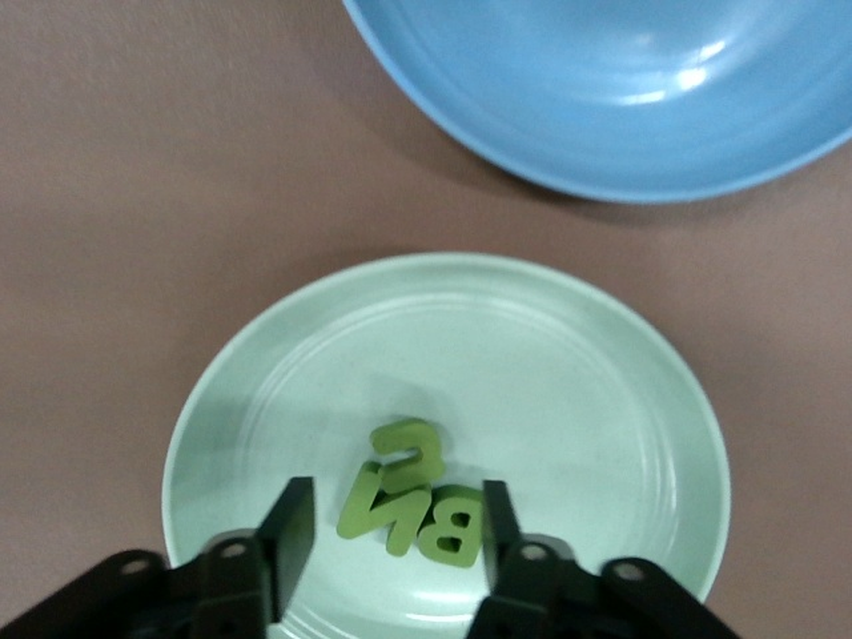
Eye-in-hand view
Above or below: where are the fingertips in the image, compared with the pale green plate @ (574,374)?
below
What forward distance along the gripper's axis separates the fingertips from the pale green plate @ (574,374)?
2.3 cm
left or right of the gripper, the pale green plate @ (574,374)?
right
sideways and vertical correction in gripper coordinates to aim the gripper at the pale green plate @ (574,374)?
6.2 cm right, 4.3 cm up
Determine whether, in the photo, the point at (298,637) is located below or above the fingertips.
below
